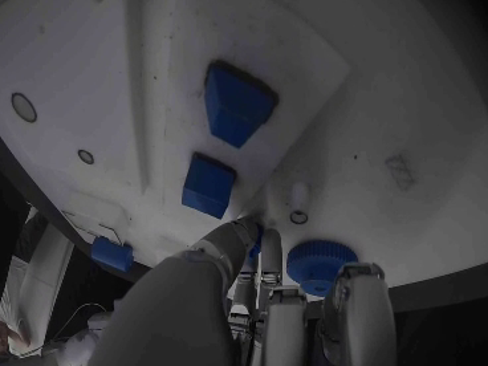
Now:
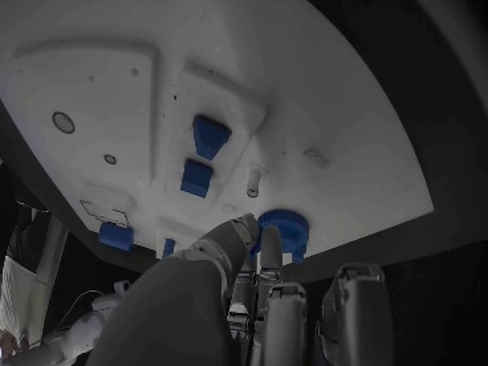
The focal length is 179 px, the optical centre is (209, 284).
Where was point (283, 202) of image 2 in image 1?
[336, 232]
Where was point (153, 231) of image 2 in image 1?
[154, 251]
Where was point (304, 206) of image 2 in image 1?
[362, 240]
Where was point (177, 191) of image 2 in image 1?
[179, 205]
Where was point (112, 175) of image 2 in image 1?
[93, 179]
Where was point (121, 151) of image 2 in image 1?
[98, 145]
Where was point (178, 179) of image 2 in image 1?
[180, 186]
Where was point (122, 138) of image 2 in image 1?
[94, 122]
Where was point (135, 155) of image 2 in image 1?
[116, 149]
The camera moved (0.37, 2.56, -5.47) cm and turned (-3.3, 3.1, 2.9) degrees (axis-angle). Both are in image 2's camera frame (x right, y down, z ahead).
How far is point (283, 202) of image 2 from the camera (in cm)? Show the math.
Match in image 1: (336, 232)
Lens distortion: too large to triangulate
Depth ~ 15.5 cm
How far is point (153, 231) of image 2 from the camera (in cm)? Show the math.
Match in image 1: (154, 251)
Lens distortion: too large to triangulate
Depth ~ 28.5 cm
